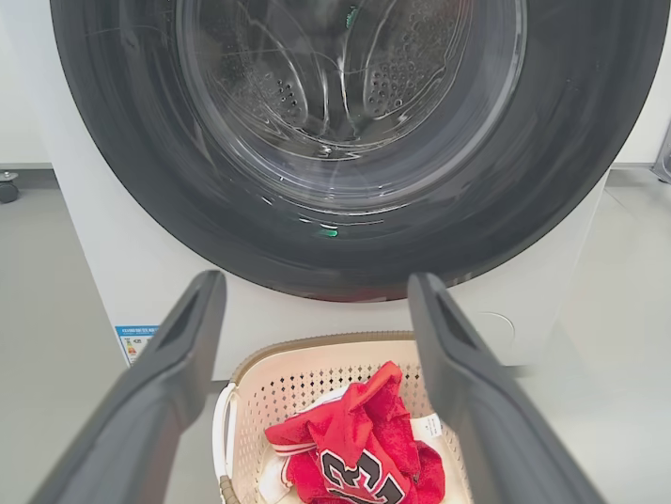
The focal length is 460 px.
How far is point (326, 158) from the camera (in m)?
0.493
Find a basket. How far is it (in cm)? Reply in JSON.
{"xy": [298, 370], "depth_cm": 54.1}
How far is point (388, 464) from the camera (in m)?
0.431
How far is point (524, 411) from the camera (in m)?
0.067
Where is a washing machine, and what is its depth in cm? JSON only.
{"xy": [339, 59], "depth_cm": 44.4}
